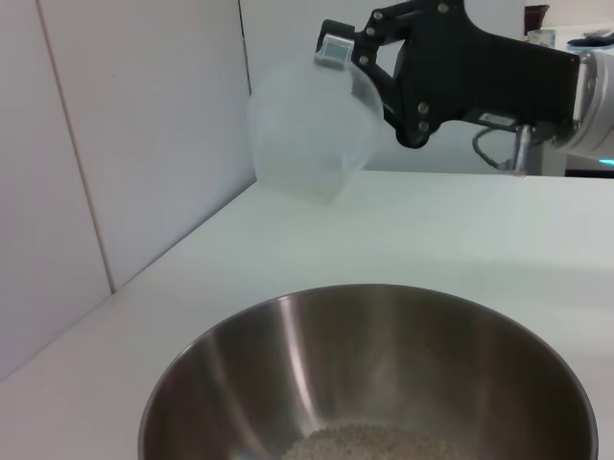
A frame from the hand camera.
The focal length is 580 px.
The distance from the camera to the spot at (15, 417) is 44.5 centimetres.
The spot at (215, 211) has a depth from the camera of 79.7 centimetres.
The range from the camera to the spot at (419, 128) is 36.3 centimetres.
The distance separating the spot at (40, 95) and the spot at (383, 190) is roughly 45.5 centimetres.
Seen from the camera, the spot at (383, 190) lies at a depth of 80.4 centimetres.
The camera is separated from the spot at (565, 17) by 231.1 centimetres.
